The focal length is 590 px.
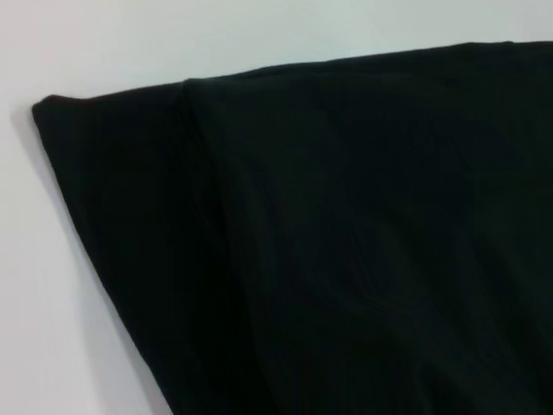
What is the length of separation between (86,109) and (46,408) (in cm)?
11.3

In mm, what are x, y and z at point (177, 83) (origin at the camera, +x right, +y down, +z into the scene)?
(-43, -53, 257)

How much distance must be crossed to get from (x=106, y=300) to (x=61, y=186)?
46 mm

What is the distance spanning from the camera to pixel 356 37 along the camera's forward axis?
0.330 m

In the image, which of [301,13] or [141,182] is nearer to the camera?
[141,182]

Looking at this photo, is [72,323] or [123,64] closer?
[72,323]

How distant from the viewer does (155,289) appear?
0.689 feet

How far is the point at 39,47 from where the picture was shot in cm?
24.7

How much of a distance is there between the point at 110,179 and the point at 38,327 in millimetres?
60

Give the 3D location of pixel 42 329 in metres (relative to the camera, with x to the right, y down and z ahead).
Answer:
(-0.077, 0.040, 0.196)

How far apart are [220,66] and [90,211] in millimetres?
102

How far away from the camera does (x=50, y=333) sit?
7.72 inches

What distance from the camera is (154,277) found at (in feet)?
0.694

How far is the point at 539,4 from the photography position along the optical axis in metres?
0.432

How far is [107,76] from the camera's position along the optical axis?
25.4 cm

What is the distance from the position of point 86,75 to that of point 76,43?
16 mm

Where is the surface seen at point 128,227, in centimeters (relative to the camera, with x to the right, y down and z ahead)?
(-5.4, 0.8, 21.7)

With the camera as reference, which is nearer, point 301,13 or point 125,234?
point 125,234

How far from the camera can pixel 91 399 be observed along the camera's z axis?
0.631 ft

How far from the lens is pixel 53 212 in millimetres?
217

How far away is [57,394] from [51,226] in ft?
0.194
